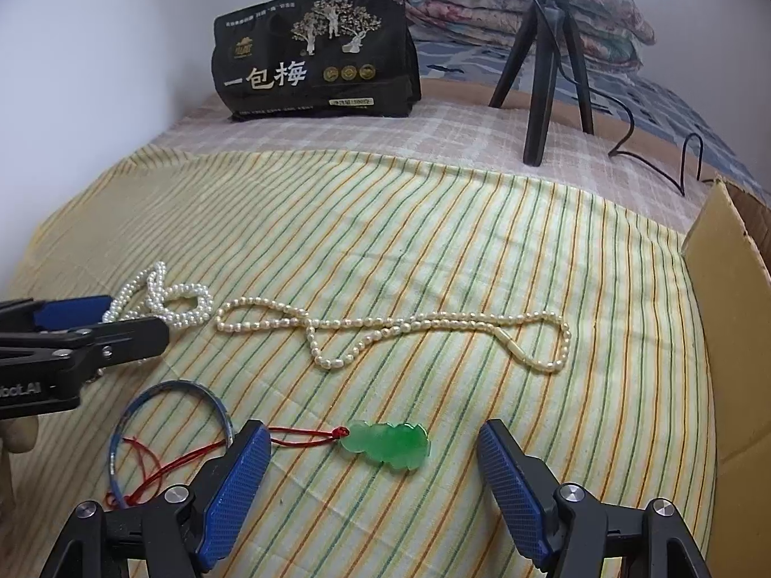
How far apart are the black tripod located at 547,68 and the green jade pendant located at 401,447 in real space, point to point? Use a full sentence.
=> A straight line from the black tripod located at 547,68 to the green jade pendant located at 401,447 would be 29.5cm long.
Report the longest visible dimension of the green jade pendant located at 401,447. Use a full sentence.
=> End to end, the green jade pendant located at 401,447 spans about 3.1cm.
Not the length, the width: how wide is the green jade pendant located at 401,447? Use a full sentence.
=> The width of the green jade pendant located at 401,447 is 1.4cm.
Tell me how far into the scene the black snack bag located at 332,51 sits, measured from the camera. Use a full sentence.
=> The estimated depth of the black snack bag located at 332,51 from the camera is 25.6cm.
